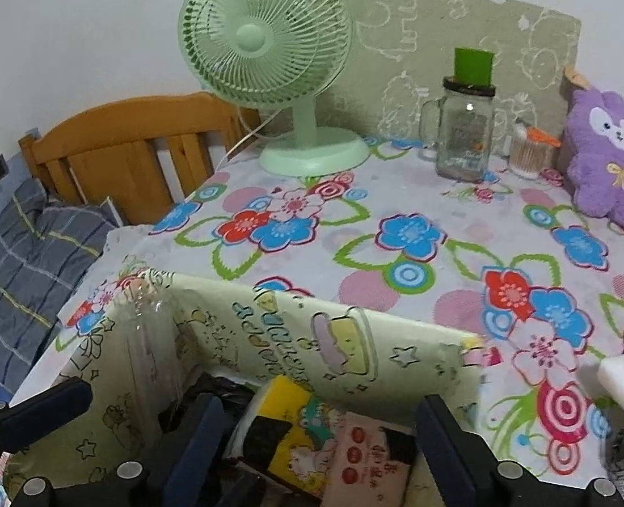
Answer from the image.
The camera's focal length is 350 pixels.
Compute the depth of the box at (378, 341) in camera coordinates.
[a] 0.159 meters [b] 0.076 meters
a
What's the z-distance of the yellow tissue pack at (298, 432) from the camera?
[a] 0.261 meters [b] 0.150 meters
b
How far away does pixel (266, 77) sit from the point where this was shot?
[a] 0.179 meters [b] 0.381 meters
b
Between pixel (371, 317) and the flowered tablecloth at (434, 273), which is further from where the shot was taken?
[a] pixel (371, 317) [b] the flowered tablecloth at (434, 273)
b
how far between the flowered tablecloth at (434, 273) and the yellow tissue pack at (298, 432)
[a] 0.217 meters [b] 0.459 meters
a
